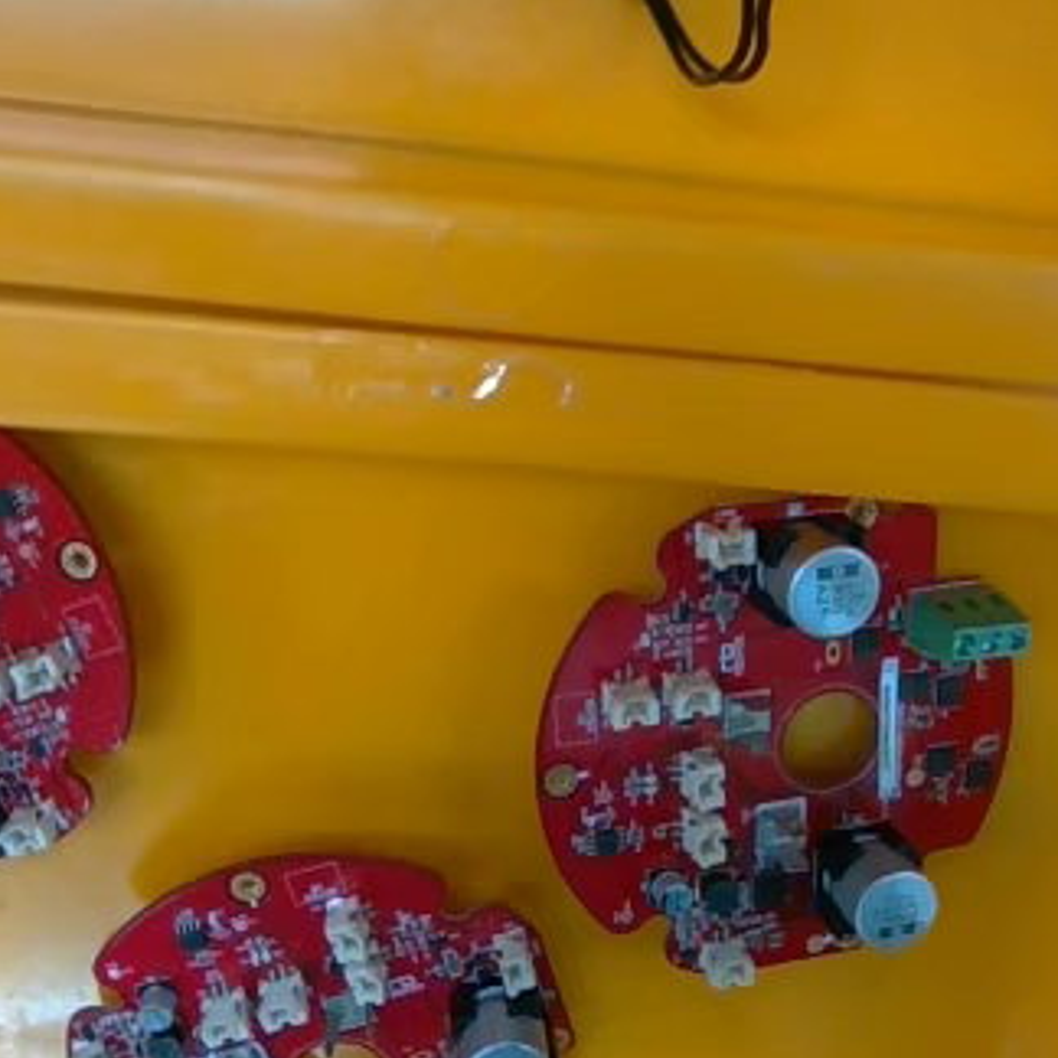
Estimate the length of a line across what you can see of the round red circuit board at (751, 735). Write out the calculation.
Actual size ≈ 8.9 cm
Edges: (538, 759), (1009, 707)
Size in pixels = √((1009 - 538)² + (759 - 707)²) = 474 px
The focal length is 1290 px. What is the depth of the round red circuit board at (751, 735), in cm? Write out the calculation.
Distance = focal length × actual size / size in pixels = 1290 × 8.9 / 474 = 24.2 cm
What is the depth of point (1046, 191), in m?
0.213
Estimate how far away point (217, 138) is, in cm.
19.3
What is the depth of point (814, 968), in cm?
25.5
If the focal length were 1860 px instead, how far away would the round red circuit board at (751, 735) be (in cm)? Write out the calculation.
Distance = focal length × actual size / size in pixels = 1860 × 8.9 / 474 = 34.9 cm
